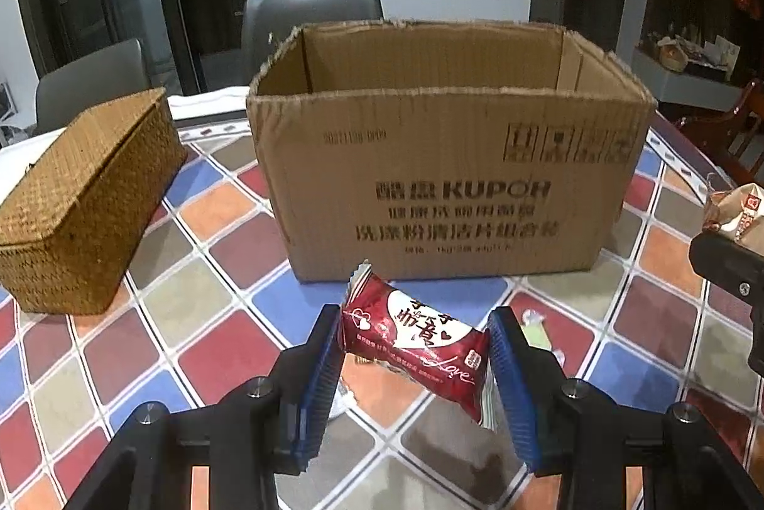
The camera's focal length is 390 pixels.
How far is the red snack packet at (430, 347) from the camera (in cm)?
11.6
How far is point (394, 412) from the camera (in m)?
0.210
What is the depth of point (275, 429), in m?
0.066
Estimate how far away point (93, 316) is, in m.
0.243
